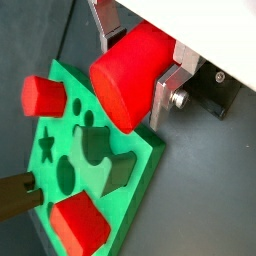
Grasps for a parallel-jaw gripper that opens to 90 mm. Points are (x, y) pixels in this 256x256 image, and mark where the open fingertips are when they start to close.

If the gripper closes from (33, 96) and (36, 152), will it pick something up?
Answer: No

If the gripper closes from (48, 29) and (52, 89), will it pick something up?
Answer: No

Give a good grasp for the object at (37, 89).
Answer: [[46, 126], [49, 71]]

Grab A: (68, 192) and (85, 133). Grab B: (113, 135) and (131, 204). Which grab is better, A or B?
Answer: B

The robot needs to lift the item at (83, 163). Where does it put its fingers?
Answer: [[104, 203], [138, 139]]

